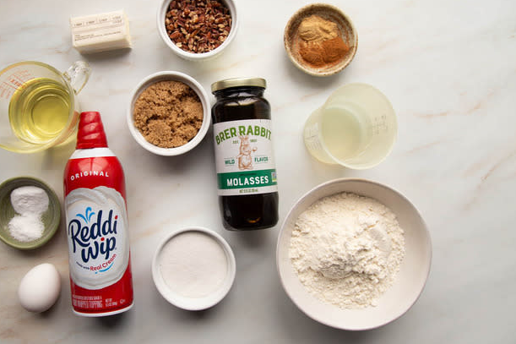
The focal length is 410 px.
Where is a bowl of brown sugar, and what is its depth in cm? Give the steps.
Location: (169, 113)
Opposite edges: (155, 153), (182, 73)
Size in the image = √((182 − 155)² + (153 − 73)²) = 84 px
Real size ≈ 8.9 cm
Depth = focal length × real size / size in the image = 410 × 8.9 / 84 = 43.4 cm
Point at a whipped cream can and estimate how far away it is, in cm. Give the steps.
Location: (96, 225)
Opposite edges: (89, 111), (103, 314)
Size in the image = √((103 − 89)² + (314 − 111)²) = 203 px
Real size ≈ 20.3 cm
Depth = focal length × real size / size in the image = 410 × 20.3 / 203 = 41.0 cm
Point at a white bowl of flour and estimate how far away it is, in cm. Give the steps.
Location: (353, 254)
Opposite edges: (279, 239), (429, 268)
Size in the image = √((429 − 279)² + (268 − 239)²) = 153 px
Real size ≈ 15.4 cm
Depth = focal length × real size / size in the image = 410 × 15.4 / 153 = 41.3 cm
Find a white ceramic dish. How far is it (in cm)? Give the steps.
Location: (402, 281)
Opposite edges: (287, 292), (427, 231)
Size in the image = √((427 − 287)² + (292 − 231)²) = 153 px
Real size ≈ 15.3 cm
Depth = focal length × real size / size in the image = 410 × 15.3 / 153 = 41.0 cm
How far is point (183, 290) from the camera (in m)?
0.437
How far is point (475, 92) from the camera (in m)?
0.484
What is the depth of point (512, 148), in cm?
48.2
